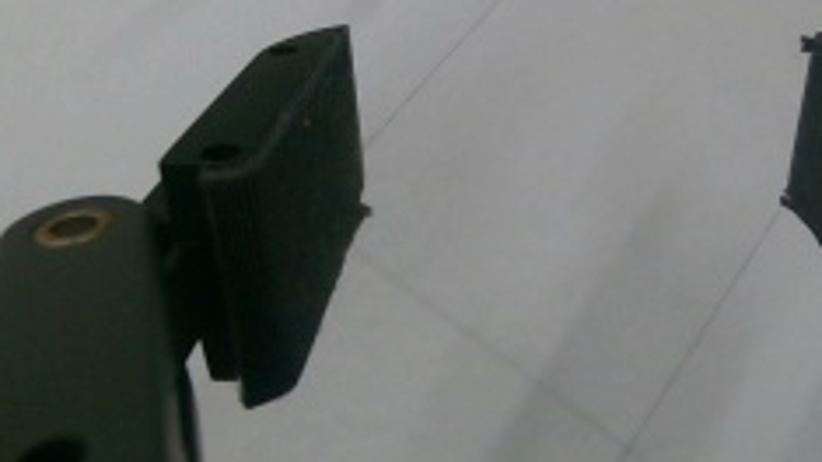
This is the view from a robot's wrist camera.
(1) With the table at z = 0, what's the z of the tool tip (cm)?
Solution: 6.7 cm
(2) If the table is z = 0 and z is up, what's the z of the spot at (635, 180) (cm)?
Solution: 0.0 cm
